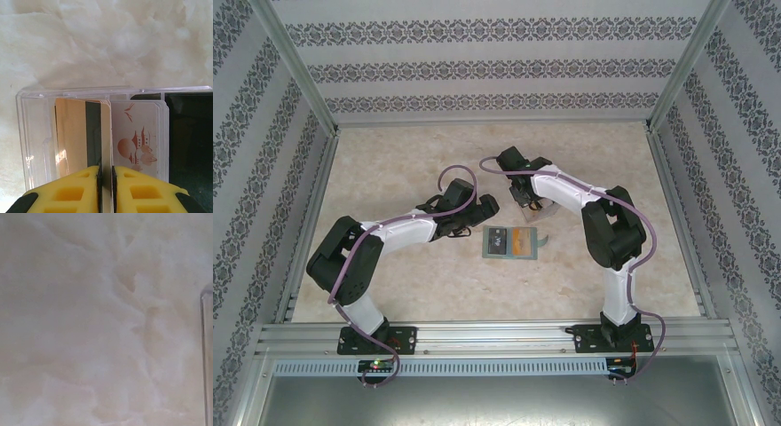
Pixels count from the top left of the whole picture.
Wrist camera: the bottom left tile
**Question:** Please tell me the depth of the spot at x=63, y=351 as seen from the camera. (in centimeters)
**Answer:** 15.2 cm

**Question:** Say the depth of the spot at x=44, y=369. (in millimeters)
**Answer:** 146 mm

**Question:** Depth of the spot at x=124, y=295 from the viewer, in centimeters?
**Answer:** 17.5 cm

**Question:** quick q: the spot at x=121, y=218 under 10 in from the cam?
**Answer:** yep

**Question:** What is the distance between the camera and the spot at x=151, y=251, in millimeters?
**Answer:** 187 mm

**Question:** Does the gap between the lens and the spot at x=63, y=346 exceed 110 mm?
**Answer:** yep

